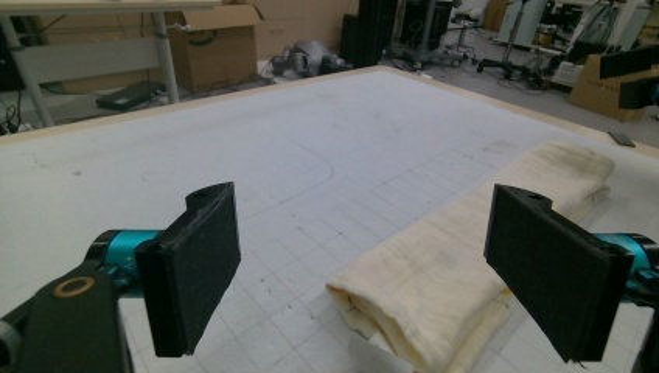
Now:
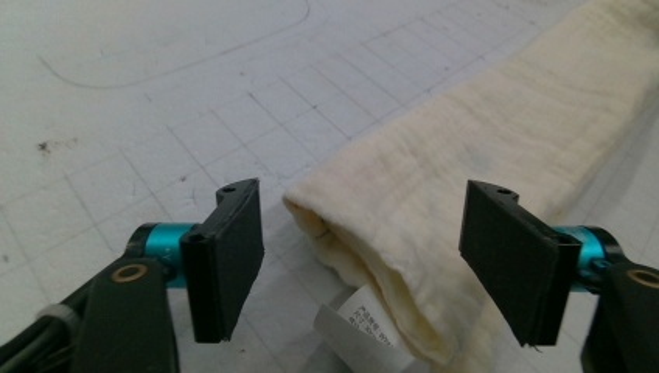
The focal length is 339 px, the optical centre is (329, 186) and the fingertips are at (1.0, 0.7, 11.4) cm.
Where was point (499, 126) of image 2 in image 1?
[462, 238]
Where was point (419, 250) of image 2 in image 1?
[411, 314]
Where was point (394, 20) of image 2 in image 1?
[390, 173]
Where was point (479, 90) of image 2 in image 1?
[447, 216]
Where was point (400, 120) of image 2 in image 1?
[395, 237]
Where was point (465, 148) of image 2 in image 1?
[439, 253]
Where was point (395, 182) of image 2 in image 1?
[394, 275]
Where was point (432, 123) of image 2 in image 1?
[416, 238]
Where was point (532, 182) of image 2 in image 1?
[484, 271]
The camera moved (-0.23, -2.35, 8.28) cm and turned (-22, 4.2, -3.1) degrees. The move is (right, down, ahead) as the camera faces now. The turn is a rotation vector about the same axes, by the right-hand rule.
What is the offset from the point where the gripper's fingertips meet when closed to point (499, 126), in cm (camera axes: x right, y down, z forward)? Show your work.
Same point in image 1: (462, 238)
Lens distortion: small
Corrected for the turn = (462, 238) rotated by (22, -4.2, 3.1) degrees = (436, 113)
Parallax in x = 436 - 499 = -63 px
Pixels from centre = 436 - 329 = 107 px
Depth = (focal length * move right - pixels from centre * move ahead) / parallax = (339 * (-0.23) - 107 * 8.28) / (-63) = (-77.97 - 885.96) / (-63) = -963.93 / (-63) = 15.3 cm
Right of the camera = (x - centre x) * depth / focal length = (499 - 329) * 15.3 / 339 = 7.7 cm
Down from the camera = (y - centre y) * depth / focal length = (126 - 186) * 15.3 / 339 = -2.7 cm
Offset = (right, down, depth) - fingertips = (7.7, -2.7, 15.3) - (1.0, 0.7, 11.4) = (6.7, -3.4, 3.9) cm
Between the fingers? no
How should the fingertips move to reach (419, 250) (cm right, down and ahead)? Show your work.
Same point in image 1: (411, 314)
Lens distortion: small
Corrected for the turn = (411, 314) rotated by (22, -4.2, 3.1) degrees = (377, 181)
Parallax in y = 181 - 250 = -69 px
Pixels from centre = 181 - 186 = -5 px
Depth = (focal length * move down - pixels from centre * move ahead) / parallax = (339 * (-2.35) - (-5) * 8.28) / (-69) = (-796.65 - (-41.4)) / (-69) = -755.25 / (-69) = 10.9 cm
Right of the camera = (x - centre x) * depth / focal length = (419 - 329) * 10.9 / 339 = 2.9 cm
Down from the camera = (y - centre y) * depth / focal length = (250 - 186) * 10.9 / 339 = 2.1 cm
Offset = (right, down, depth) - fingertips = (2.9, 2.1, 10.9) - (1.0, 0.7, 11.4) = (1.9, 1.4, -0.5) cm
Between the fingers? maybe
